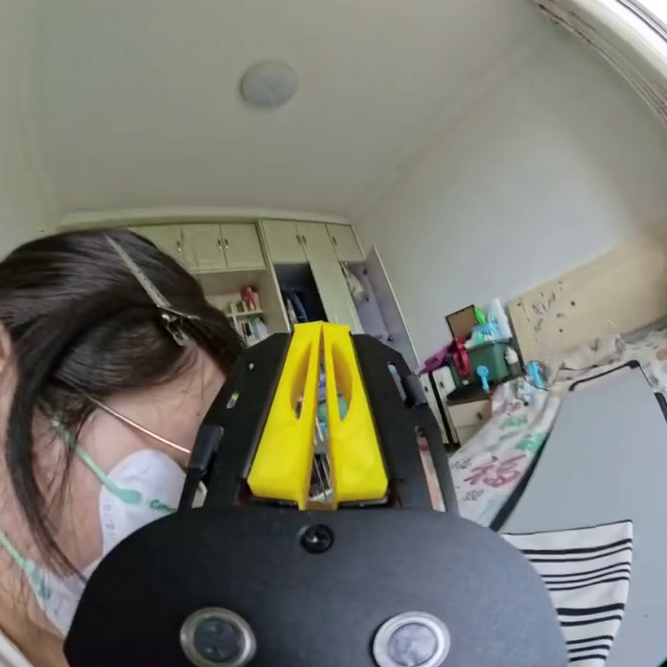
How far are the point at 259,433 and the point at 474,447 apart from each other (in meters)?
1.784

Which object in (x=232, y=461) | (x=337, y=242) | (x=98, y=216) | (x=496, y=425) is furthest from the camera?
(x=337, y=242)

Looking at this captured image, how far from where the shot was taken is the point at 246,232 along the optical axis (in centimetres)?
362.3

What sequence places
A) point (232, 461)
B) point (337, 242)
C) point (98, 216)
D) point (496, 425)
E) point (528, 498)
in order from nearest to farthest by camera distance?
point (232, 461), point (528, 498), point (496, 425), point (98, 216), point (337, 242)

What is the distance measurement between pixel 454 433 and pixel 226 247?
3746 mm

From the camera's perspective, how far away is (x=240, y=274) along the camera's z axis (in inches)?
136.69

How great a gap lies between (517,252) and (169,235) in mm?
4285

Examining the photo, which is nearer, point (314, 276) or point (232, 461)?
point (232, 461)

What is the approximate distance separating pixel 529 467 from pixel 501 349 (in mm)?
1989

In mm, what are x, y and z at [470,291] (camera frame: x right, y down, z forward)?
(1706, -515, 3127)

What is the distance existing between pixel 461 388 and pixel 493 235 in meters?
1.821

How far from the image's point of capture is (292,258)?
372.0cm

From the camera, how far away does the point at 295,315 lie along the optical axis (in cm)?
377.4

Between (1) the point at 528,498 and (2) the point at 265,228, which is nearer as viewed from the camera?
(1) the point at 528,498

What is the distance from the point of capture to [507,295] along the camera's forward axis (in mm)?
2741

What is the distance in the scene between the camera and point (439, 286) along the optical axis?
3.474 m

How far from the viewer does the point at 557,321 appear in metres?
2.231

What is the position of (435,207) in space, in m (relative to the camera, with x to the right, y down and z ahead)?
(1.406, -1.707, 3.334)

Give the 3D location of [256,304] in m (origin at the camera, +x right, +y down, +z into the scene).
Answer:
(-1.152, -0.439, 3.936)

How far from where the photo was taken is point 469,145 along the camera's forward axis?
2.734 meters

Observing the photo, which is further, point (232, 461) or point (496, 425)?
point (496, 425)

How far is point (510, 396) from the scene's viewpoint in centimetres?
208.3

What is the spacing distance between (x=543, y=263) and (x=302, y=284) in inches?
127.52
